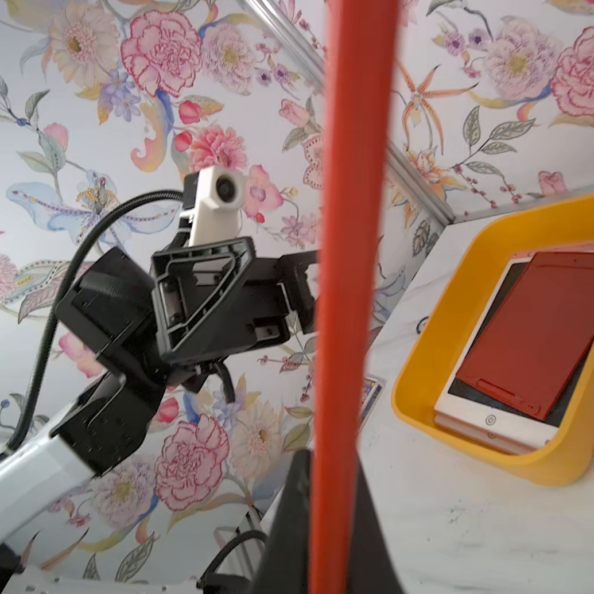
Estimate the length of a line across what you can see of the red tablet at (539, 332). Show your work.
Actual span ≈ 22.5 cm
Edge pixels: (498, 400), (588, 253)
Span in pixels = √((588 - 498)² + (400 - 253)²) = 172 px
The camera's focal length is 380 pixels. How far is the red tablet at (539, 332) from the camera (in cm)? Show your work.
Depth = focal length × actual span / span in pixels = 380 × 22.5 / 172 = 49.7 cm
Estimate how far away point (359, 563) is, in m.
0.063
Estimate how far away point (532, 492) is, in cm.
38.3
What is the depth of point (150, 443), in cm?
70.6
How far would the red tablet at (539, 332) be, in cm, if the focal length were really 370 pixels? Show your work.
Depth = focal length × actual span / span in pixels = 370 × 22.5 / 172 = 48.4 cm
